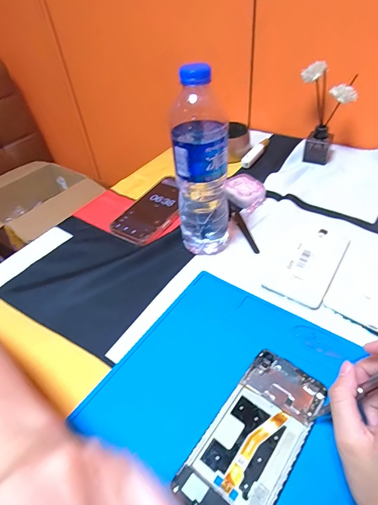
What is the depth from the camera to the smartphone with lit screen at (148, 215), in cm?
52.2
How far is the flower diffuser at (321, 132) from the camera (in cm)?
56.5
